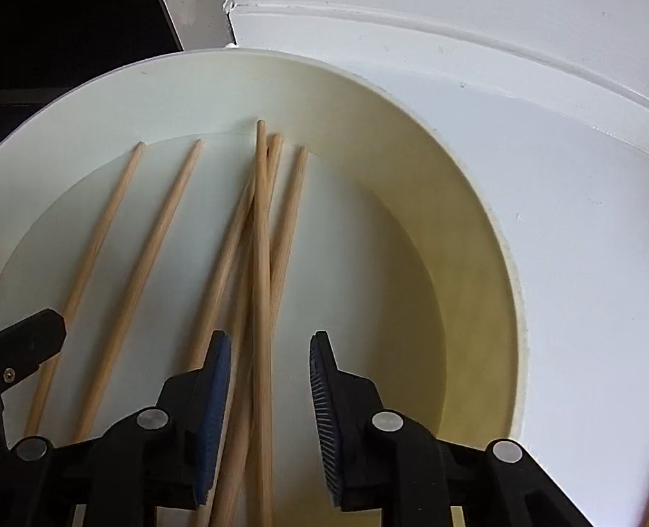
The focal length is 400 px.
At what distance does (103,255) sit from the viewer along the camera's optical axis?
190 millimetres

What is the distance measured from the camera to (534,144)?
0.243 metres

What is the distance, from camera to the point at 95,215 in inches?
7.95

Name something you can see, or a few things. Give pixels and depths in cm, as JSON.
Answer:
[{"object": "plate", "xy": [492, 267], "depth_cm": 12.5}]

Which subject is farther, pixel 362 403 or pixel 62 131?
pixel 62 131

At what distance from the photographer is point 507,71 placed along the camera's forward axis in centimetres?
24.6

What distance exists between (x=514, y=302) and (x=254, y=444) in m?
0.111

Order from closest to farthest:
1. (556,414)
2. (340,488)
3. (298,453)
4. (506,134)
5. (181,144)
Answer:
(340,488) → (298,453) → (556,414) → (181,144) → (506,134)

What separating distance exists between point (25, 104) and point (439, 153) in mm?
411

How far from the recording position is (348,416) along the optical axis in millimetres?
86

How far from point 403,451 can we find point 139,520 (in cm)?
5.1

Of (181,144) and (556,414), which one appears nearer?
(556,414)

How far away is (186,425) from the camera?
7.7 centimetres

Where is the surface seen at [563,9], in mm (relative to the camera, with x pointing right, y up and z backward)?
(171, 168, -191)

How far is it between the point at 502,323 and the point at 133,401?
0.506 feet

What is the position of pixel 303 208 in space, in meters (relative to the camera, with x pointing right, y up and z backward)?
(-0.010, 0.028, -0.196)

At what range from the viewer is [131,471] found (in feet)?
0.196

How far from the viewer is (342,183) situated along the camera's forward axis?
0.657 feet
